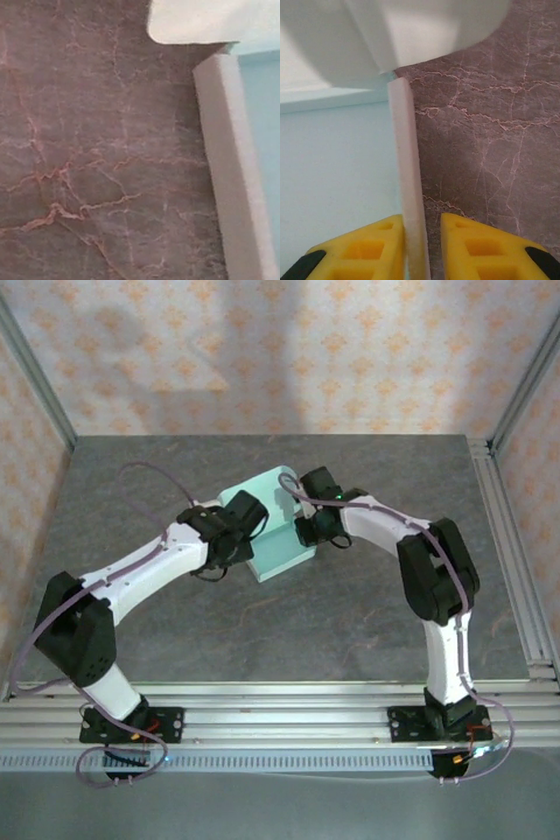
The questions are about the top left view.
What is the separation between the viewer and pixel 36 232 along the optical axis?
0.21 m

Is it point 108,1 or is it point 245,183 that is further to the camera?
point 108,1

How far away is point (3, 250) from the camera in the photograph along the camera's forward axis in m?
0.21

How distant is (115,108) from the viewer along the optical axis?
0.22m

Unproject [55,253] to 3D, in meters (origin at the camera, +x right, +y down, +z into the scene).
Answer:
(-0.036, 0.047, 0.212)

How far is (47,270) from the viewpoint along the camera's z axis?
0.692 ft

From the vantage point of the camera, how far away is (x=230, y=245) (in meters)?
0.22

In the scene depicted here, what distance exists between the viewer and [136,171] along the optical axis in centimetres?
21.7

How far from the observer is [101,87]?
0.707 ft

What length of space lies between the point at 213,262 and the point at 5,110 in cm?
10.7

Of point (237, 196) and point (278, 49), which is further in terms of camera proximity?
point (278, 49)

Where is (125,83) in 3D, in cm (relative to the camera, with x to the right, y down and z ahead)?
(-0.7, -2.4, 21.7)

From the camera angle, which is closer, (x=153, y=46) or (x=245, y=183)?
(x=245, y=183)

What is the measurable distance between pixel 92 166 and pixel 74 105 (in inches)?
1.05

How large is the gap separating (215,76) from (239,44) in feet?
0.06

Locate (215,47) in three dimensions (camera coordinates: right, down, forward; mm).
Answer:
(31, -39, 224)

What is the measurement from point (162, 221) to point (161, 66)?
65 mm

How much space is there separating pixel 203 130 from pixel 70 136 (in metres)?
0.06

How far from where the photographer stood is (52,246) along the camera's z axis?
0.21 meters

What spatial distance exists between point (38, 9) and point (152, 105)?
0.06m

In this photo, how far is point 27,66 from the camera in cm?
21.1
